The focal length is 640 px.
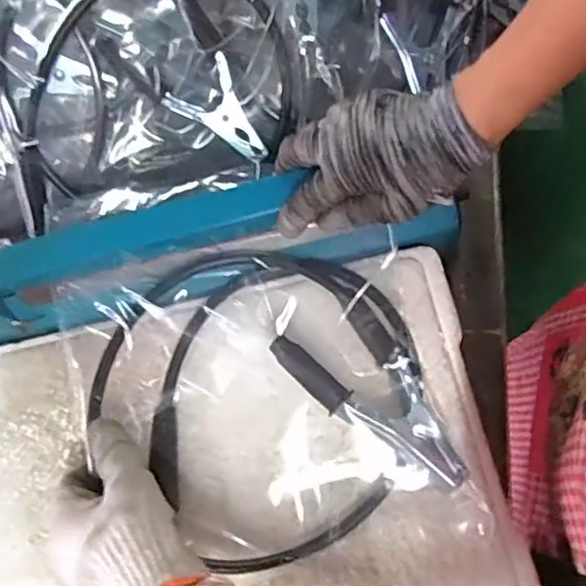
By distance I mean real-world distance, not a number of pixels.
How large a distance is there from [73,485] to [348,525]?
0.182 meters

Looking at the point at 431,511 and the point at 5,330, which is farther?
the point at 5,330

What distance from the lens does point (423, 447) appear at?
16.44 inches

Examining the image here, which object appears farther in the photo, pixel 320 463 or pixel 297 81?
pixel 297 81

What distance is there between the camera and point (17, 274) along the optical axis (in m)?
0.457

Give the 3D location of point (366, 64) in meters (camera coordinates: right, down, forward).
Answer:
(0.058, -0.182, 0.510)

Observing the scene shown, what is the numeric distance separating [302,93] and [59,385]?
29.5 centimetres

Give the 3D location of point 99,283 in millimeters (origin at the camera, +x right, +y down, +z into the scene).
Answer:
(-142, -7, 472)

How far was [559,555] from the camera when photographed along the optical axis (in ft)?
1.609

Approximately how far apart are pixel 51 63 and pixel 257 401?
30.7cm

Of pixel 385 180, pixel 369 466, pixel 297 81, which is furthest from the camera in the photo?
pixel 297 81

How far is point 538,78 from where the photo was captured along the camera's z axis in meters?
0.346

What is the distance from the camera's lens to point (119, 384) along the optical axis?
0.467 m

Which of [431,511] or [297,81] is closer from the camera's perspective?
[431,511]

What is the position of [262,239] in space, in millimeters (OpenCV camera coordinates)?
(-23, -40, 479)

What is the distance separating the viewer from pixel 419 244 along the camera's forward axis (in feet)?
1.620

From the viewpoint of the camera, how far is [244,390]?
18.10 inches

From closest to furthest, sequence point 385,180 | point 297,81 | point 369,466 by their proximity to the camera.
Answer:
point 385,180 < point 369,466 < point 297,81

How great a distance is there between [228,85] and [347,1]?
129 mm

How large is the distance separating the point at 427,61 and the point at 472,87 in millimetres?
137

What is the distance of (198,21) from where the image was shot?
49.2cm

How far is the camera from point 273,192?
0.449m

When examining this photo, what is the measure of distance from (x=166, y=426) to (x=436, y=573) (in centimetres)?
20.3
